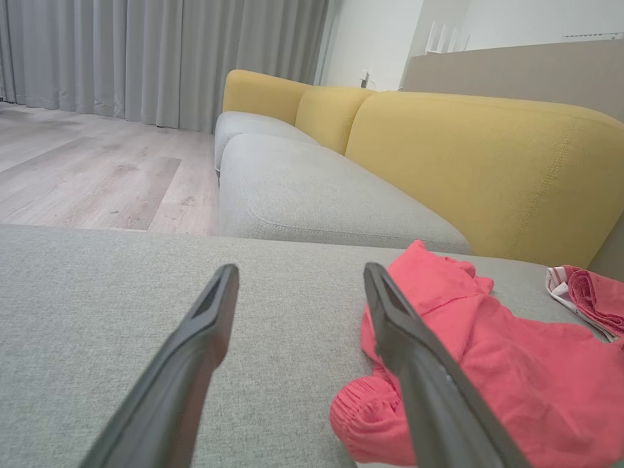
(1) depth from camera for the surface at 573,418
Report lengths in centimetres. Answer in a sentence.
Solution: The surface at 573,418 appears at a camera distance of 20.7 cm.
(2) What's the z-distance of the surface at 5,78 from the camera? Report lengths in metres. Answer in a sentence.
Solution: The depth of the surface at 5,78 is 2.720 m.
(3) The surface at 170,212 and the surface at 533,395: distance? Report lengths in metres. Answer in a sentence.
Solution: The straight-line distance between the surface at 170,212 and the surface at 533,395 is 1.391 m.
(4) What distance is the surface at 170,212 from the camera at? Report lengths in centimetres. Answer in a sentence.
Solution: The surface at 170,212 appears at a camera distance of 135.0 cm.
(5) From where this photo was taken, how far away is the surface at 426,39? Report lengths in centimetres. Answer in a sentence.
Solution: The surface at 426,39 appears at a camera distance of 176.2 cm.
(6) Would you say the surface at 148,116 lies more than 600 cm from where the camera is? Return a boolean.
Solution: False
